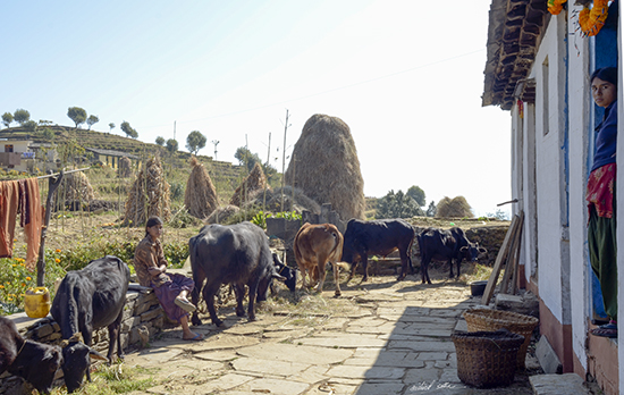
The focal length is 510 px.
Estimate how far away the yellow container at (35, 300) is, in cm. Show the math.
Opposite edges: (37, 286), (37, 318)
Physical size ~ 31.5 cm
Size in pixels = 318 - 286 = 32 px
Depth = focal length * physical size / size in pixels = 510 * 31.5 / 32 = 502.0 cm
